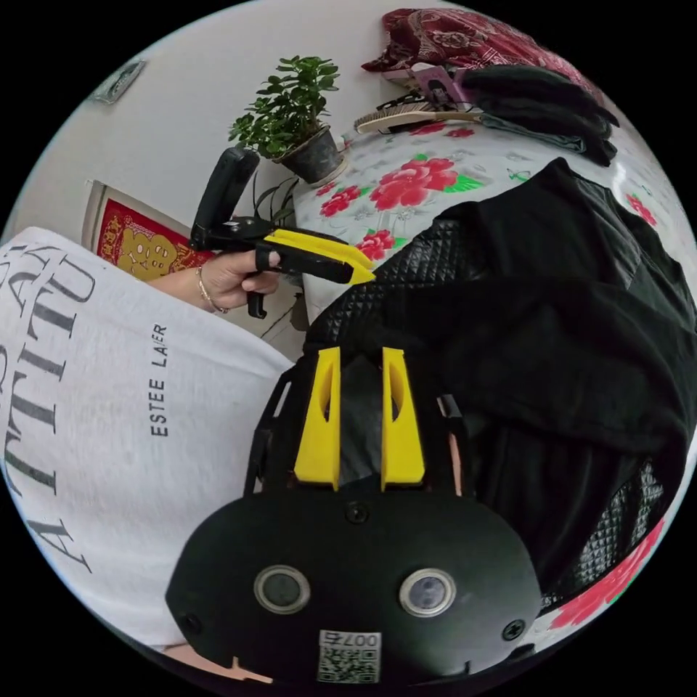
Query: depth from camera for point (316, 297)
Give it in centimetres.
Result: 37.6 centimetres.
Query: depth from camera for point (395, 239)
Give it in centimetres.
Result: 31.1 centimetres.
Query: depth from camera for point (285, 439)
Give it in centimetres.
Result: 7.0 centimetres.
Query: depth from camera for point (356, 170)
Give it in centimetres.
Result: 49.9 centimetres.
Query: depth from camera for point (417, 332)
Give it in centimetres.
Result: 22.3 centimetres.
